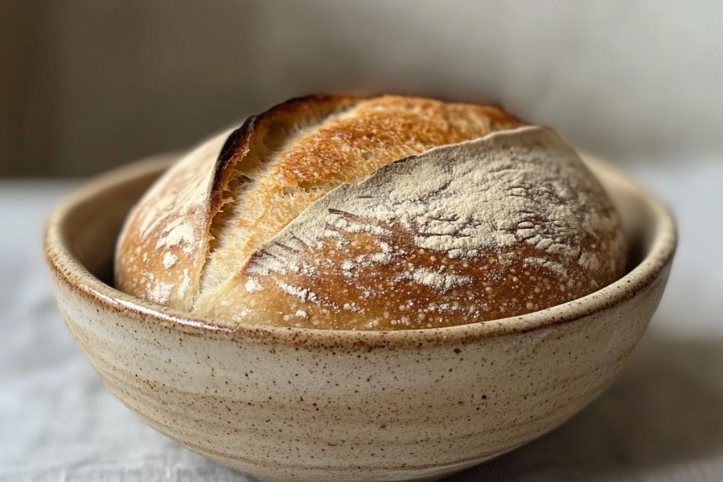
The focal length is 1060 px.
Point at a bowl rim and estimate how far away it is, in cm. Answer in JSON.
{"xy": [331, 336], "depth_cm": 36.9}
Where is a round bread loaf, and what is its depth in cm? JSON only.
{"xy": [372, 219], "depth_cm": 40.9}
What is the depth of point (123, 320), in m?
0.39
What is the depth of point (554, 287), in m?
0.41
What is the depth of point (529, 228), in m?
0.42
